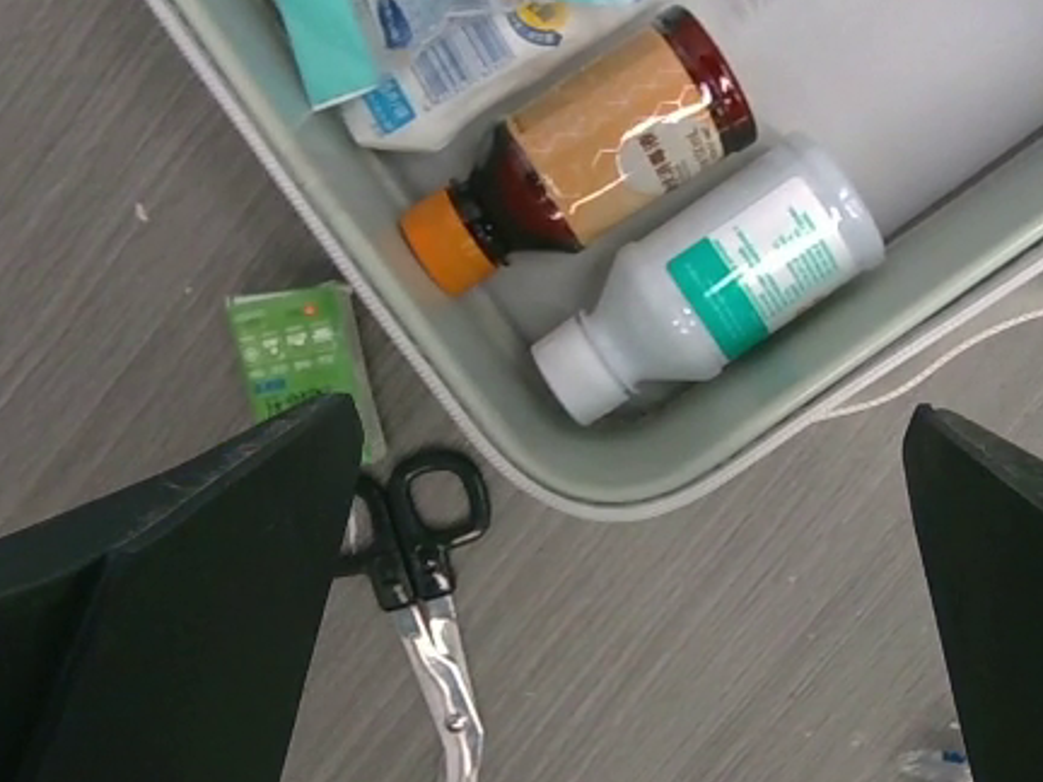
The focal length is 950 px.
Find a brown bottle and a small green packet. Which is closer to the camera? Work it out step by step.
Brown bottle: at (619, 136), depth ≈ 25.1 cm
Small green packet: at (295, 336), depth ≈ 28.5 cm
Comparison: 25.1 < 28.5
Closer: brown bottle
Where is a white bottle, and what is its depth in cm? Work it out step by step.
Position in the image: (698, 293)
Edges: (552, 390), (854, 189)
Size in pixels = √((854 - 552)² + (390 - 189)²) = 363 px
Physical size ≈ 9.9 cm
Depth = focal length · physical size / size in pixels = 950 · 9.9 / 363 = 25.9 cm
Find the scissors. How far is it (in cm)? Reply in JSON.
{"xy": [397, 546], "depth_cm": 30.8}
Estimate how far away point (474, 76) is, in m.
0.271
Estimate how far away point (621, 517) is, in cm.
22.6
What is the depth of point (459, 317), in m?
0.260
